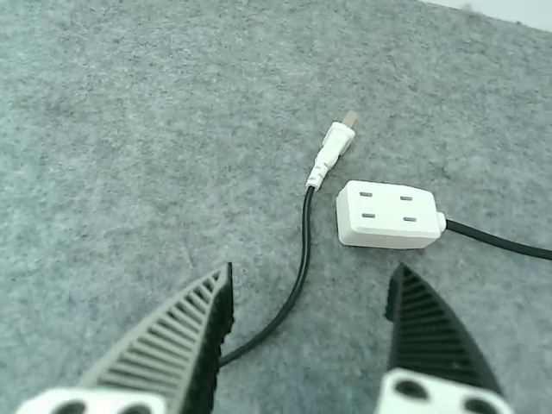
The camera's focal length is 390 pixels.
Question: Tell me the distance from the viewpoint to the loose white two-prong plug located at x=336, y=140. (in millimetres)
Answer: Depth: 209 mm.

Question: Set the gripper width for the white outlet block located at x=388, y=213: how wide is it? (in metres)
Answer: roughly 0.031 m

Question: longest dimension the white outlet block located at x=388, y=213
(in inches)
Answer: I'd put the white outlet block located at x=388, y=213 at 2.2 in.

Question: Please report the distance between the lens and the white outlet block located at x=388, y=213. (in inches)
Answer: That's 7.3 in.

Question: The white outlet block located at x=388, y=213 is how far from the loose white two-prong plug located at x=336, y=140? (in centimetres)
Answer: Just about 5.0 cm.

